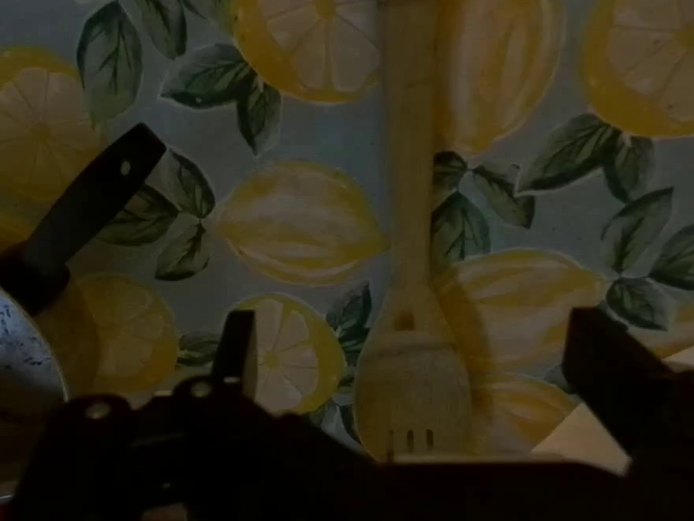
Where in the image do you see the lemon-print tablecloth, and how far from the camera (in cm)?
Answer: <304, 134>, 27.5cm
